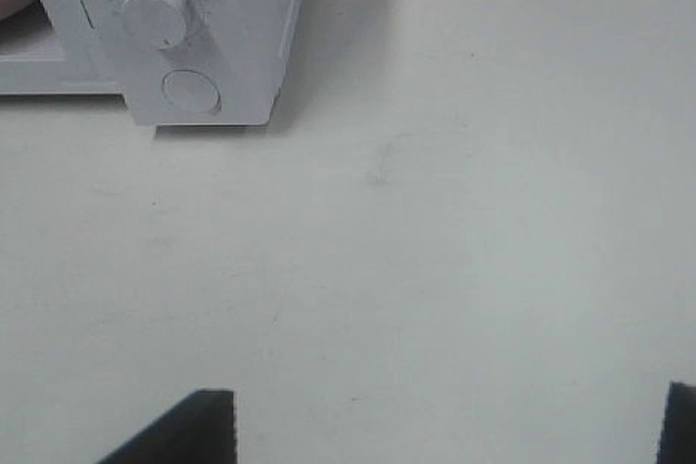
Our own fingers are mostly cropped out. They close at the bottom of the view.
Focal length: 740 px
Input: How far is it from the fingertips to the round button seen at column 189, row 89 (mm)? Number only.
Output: 440
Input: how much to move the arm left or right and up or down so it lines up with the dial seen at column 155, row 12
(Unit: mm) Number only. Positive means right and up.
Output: (-164, +44)
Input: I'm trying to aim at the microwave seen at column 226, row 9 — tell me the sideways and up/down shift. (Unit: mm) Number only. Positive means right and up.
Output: (-127, +45)
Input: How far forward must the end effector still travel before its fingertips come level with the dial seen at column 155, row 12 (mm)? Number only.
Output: 362
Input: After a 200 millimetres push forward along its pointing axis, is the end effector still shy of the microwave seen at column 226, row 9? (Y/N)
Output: Y
